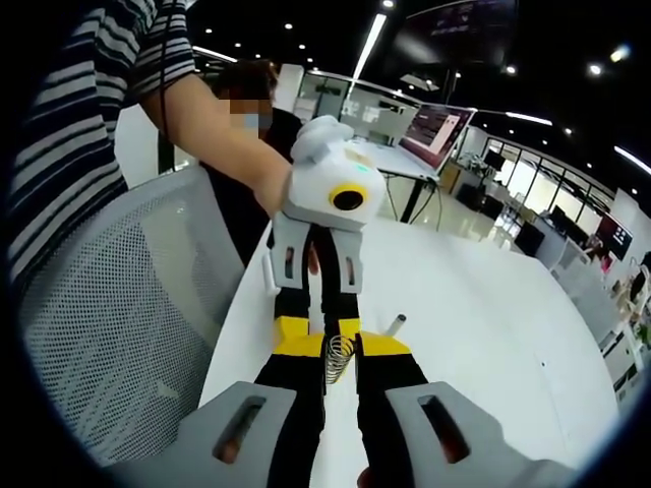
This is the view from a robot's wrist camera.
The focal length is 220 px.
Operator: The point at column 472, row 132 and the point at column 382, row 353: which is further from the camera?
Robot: the point at column 472, row 132
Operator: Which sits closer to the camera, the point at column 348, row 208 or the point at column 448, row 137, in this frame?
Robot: the point at column 348, row 208
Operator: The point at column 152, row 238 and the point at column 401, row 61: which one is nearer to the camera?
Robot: the point at column 152, row 238
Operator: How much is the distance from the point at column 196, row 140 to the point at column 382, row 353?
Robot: 10.8 in
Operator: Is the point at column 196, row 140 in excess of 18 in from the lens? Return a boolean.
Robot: false
